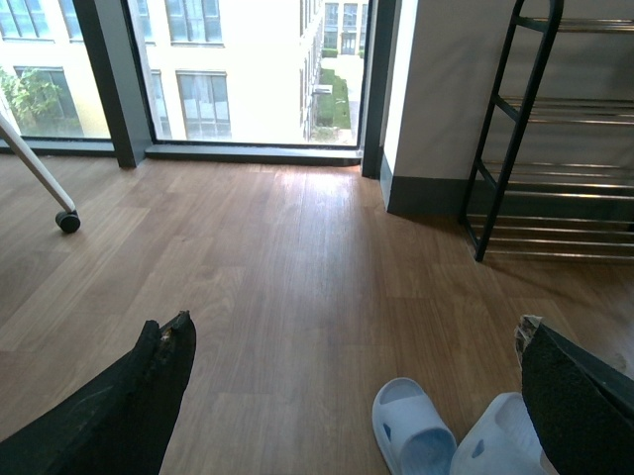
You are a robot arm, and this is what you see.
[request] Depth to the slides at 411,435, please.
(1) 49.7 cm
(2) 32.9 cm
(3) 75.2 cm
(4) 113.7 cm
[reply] 1
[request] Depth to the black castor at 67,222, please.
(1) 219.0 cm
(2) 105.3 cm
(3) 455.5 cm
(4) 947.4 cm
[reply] 2
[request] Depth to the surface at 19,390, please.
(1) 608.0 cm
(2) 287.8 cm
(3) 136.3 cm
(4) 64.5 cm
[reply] 4
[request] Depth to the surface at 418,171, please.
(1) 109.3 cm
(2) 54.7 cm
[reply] 1
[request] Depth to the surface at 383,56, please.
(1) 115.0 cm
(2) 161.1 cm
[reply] 1
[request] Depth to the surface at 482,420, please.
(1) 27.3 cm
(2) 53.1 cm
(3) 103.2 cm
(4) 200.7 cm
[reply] 2
